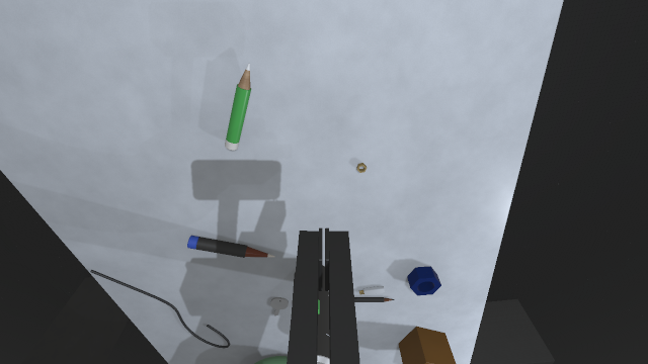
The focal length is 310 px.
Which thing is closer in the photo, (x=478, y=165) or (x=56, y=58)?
(x=56, y=58)

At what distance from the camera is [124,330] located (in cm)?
208.6

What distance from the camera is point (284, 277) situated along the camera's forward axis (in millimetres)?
457

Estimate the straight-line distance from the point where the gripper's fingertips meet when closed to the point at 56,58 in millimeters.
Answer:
319

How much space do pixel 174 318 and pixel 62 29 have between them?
429 millimetres

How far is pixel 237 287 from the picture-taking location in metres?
0.468

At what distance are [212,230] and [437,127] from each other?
0.979ft

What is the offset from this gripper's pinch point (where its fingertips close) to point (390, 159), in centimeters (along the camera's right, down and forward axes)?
(7.4, -4.9, 22.9)

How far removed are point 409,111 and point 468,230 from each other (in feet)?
0.642

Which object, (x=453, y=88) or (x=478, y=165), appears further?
(x=478, y=165)

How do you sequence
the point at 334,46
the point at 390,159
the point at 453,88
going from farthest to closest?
the point at 390,159 → the point at 453,88 → the point at 334,46

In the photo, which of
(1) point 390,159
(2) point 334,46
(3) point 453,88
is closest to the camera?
(2) point 334,46

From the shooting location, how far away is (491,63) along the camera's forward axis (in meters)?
0.290

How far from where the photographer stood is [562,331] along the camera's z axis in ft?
7.232

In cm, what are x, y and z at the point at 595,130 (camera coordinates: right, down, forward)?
(114.1, -21.9, 130.8)

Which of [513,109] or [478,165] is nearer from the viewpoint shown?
[513,109]

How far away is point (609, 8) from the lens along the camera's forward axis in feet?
3.448

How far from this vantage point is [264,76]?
0.292 meters

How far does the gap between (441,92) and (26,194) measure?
47.6 cm

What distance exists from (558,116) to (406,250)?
124.3 centimetres

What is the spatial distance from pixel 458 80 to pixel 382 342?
0.472 metres

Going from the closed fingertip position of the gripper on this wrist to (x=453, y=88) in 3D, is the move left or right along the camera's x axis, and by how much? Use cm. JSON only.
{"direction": "right", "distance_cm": 12.5}

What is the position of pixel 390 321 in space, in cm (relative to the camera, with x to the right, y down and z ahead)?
(11.2, 23.8, 52.8)

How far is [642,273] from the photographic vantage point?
1852mm

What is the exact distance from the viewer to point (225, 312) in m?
0.504

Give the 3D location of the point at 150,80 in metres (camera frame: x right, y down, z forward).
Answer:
(-0.163, -0.095, 0.292)
